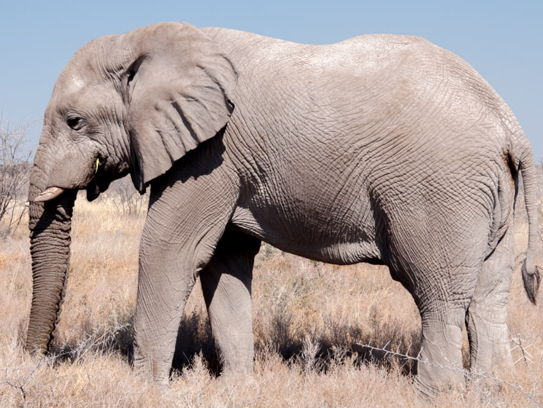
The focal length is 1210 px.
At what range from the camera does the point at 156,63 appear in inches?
321

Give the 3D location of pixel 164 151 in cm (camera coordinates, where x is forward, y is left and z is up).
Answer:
(793, 70, 34)

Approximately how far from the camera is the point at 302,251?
8.53 m

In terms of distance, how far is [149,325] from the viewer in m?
8.45

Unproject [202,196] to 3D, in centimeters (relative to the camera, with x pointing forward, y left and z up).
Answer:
(805, 46, 5)

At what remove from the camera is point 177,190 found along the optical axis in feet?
26.5

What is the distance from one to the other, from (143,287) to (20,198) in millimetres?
20079

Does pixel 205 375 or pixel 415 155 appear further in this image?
pixel 205 375

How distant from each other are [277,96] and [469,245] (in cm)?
155

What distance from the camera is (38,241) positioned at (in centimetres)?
876

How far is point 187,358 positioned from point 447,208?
12.5 ft

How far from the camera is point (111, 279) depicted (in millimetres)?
15101

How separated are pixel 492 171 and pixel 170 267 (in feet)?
7.43

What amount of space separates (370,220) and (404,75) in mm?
992

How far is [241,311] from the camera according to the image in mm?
9750

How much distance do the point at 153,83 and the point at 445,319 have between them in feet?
8.08

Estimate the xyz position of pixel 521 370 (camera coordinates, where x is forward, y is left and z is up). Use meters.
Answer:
(8.69, -1.79, -1.19)

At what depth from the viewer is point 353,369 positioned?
8.99 metres

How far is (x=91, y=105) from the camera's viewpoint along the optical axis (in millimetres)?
8398

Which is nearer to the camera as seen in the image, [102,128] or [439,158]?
[439,158]

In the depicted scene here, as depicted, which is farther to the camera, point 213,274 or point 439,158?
point 213,274
